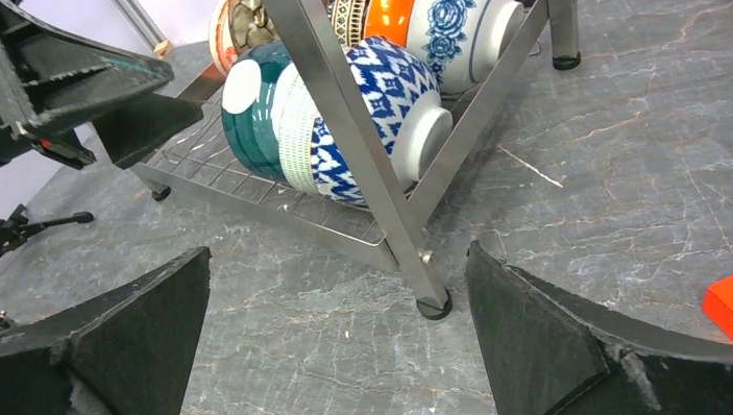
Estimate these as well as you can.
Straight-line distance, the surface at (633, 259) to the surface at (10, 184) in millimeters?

Approximately 860mm.

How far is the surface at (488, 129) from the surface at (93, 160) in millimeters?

Approximately 315mm.

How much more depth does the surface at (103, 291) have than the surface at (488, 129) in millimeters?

Approximately 60mm.

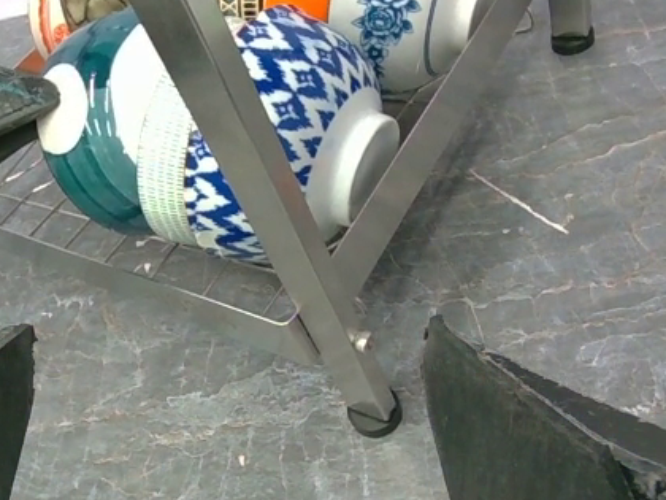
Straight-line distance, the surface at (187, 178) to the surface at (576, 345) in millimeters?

Approximately 176mm.

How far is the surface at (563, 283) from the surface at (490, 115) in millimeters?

Approximately 129mm.

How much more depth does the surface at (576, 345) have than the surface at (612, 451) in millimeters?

Approximately 219mm.

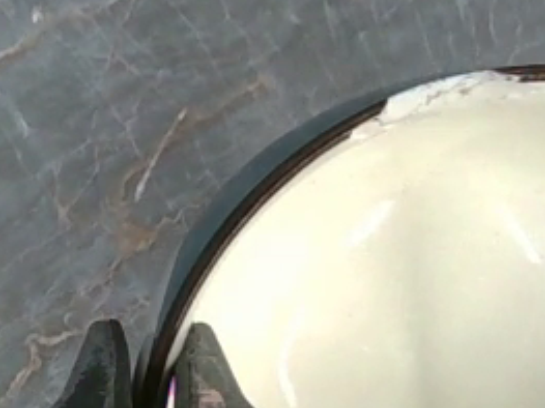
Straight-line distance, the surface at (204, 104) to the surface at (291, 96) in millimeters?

Approximately 30mm.

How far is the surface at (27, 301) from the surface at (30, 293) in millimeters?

Approximately 3mm.

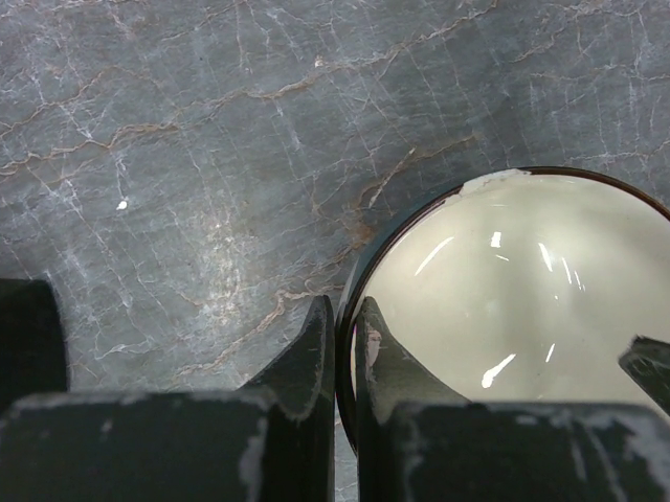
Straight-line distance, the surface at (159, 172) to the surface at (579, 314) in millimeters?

Approximately 177mm.

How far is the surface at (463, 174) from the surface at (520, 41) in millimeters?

Approximately 64mm.

